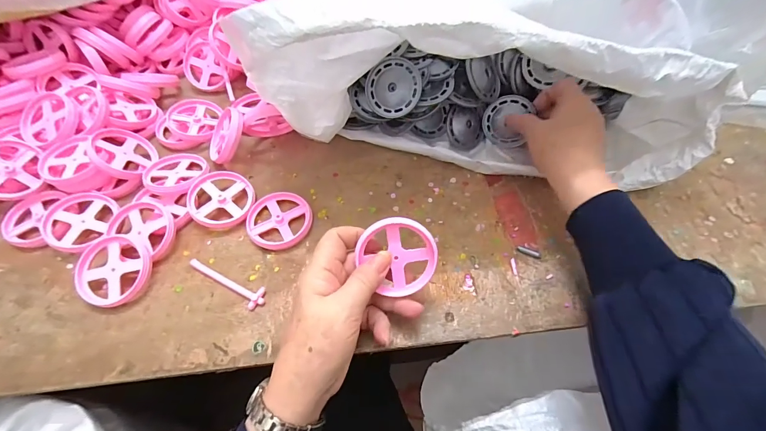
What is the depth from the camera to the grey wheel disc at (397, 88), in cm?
35.5
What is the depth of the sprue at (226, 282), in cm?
32.8
